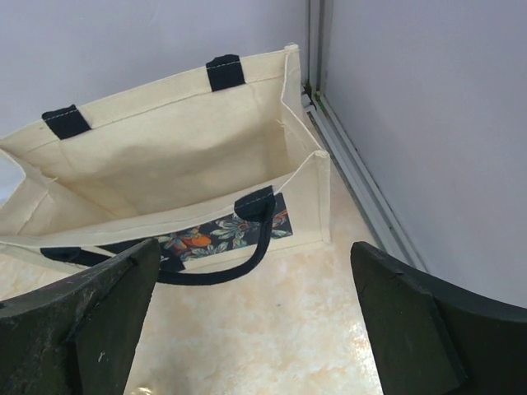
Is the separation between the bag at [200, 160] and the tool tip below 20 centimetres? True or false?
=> False
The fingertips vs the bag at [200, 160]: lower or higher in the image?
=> Lower
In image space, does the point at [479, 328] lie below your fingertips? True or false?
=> True
